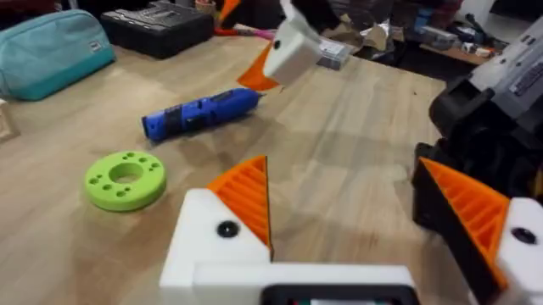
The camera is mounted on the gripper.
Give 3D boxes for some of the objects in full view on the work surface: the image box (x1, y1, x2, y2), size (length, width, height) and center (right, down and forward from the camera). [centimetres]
green round disc: [85, 152, 166, 212], [8.5, 8.0, 2.1], [-17.2, 3.7, 36.8] cm

